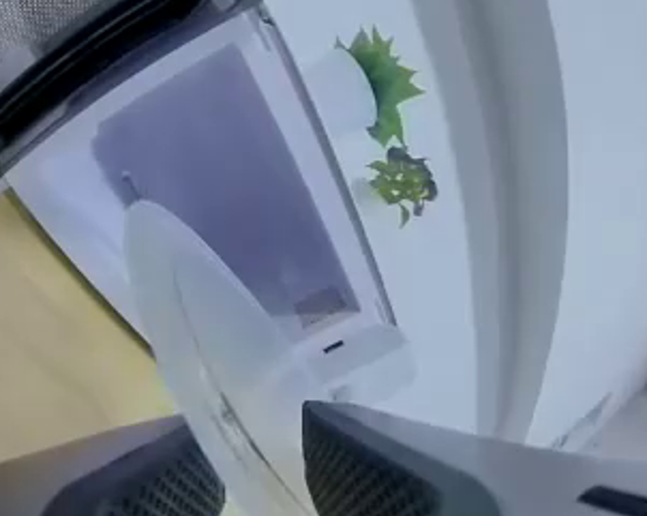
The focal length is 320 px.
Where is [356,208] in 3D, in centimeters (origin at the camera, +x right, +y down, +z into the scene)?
(3.0, -4.3, 28.6)

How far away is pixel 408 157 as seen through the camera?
0.43 metres

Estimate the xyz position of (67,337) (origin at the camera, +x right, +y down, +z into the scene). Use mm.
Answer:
(-203, 66, 206)

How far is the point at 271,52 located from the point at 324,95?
0.16 m

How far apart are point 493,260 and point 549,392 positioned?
2.127 ft

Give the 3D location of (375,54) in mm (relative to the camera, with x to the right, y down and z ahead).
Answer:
(73, -252, 368)

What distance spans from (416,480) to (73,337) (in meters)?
0.27

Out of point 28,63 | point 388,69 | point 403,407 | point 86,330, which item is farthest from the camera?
point 403,407

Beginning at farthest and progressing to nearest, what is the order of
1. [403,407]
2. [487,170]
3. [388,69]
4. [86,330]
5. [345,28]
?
[403,407], [487,170], [345,28], [388,69], [86,330]

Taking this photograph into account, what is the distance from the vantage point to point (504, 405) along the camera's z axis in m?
1.34

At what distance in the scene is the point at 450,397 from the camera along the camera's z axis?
1147 mm

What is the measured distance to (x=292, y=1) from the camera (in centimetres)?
44.0

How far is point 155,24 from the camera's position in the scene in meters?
0.13

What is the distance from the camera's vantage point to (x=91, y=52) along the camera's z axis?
0.418ft

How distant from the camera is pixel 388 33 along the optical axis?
1.677 ft

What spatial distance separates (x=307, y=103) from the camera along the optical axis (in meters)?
0.23

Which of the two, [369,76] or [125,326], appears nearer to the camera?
[125,326]

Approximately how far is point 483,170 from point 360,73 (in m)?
0.49

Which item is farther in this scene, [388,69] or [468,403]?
[468,403]

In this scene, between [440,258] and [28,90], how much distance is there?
31.82 inches

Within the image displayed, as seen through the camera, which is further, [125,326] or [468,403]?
[468,403]

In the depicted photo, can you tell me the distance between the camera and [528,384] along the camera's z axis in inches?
42.83

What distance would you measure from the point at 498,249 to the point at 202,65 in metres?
0.85
